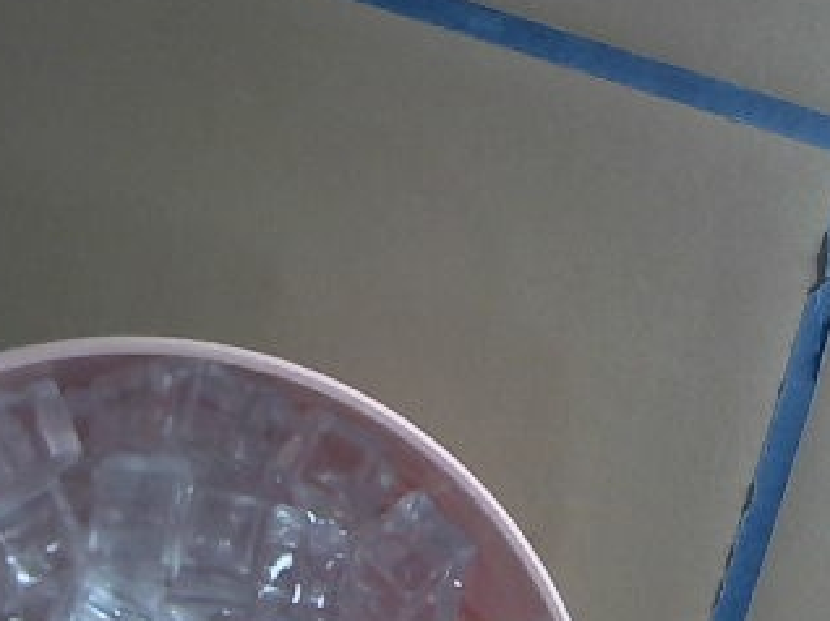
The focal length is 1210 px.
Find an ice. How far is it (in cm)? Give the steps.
Pixel: (408, 567)
Edge pixels: (353, 558), (462, 586)
Apparent size = sqrt((462 - 353)^2 + (586 - 558)^2) = 113 px
True size: about 2.8 cm
Depth = focal length * true size / apparent size = 1210 * 2.8 / 113 = 30.0 cm
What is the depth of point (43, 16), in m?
0.346
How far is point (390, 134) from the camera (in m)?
0.353
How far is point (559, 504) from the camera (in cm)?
35.4
